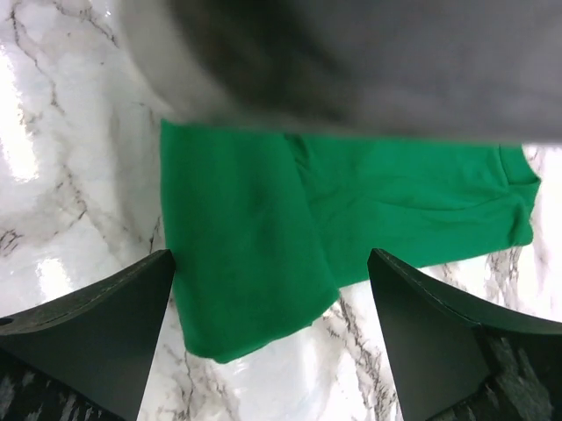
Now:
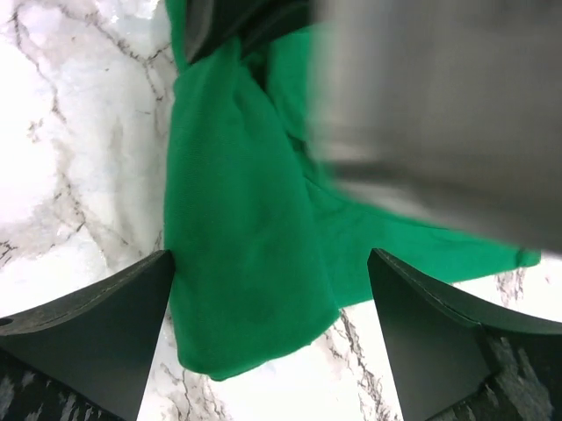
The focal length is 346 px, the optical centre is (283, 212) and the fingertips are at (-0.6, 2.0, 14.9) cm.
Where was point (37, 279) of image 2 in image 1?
[42, 265]
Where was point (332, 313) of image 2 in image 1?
[330, 295]
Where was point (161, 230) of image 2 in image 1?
[159, 216]
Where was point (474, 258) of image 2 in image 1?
[467, 238]
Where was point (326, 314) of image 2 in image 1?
[323, 296]
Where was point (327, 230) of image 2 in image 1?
[321, 213]
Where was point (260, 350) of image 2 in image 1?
[261, 333]
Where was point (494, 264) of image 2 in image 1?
[488, 243]
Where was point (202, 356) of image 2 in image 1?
[205, 341]
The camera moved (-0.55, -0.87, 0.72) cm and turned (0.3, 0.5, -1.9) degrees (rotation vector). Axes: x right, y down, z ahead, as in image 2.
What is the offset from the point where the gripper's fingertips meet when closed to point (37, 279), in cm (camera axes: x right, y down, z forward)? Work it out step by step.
Same point in image 1: (42, 265)
Lens distortion: small
Without the rotation = (42, 265) rotated by (-0.3, -0.5, 1.9) degrees = (36, 259)
Disparity in y = 259 - 279 = -20 px
Pixels from centre = 259 - 212 = 47 px
Depth = (focal length × move down - pixels from centre × move ahead) / disparity = (346 × (-0.87) - 47 × 0.72) / (-20) = (-301.02 - 33.84) / (-20) = -334.86 / (-20) = 16.7 cm
Right of the camera ≈ -12.0 cm
Down from the camera ≈ 3.3 cm
From the fingertips = (right, down, depth) - fingertips = (-12.0, 3.3, 16.7) - (-0.6, 2.0, 14.9) = (-11.4, 1.3, 1.8) cm
Would the fingertips close on that exact spot? no
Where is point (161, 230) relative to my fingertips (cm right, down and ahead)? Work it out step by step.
Same point in image 1: (159, 216)
Lens distortion: small
Without the rotation = (159, 216) rotated by (-0.3, -0.5, 1.9) degrees = (155, 214)
Disparity in y = 214 - 230 = -16 px
Pixels from centre = 214 - 212 = 2 px
Depth = (focal length × move down - pixels from centre × move ahead) / disparity = (346 × (-0.87) - 2 × 0.72) / (-16) = (-301.02 - 1.44) / (-16) = -302.46 / (-16) = 18.9 cm
Right of the camera = (x - centre x) × depth / focal length = (161 - 283) × 18.9 / 346 = -6.7 cm
Down from the camera = (y - centre y) × depth / focal length = (230 - 212) × 18.9 / 346 = 1.0 cm
From the fingertips = (right, down, depth) - fingertips = (-6.7, 1.0, 18.9) - (-0.6, 2.0, 14.9) = (-6.1, -1.0, 4.0) cm
Would the fingertips close on that exact spot? no
